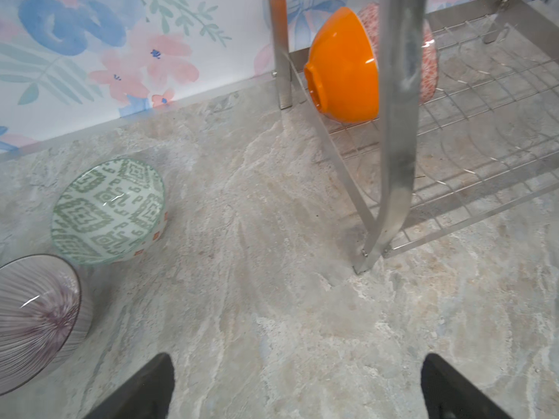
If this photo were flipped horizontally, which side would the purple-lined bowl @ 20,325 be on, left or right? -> right
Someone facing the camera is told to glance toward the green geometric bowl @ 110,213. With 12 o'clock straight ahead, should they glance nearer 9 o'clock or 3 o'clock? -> 3 o'clock
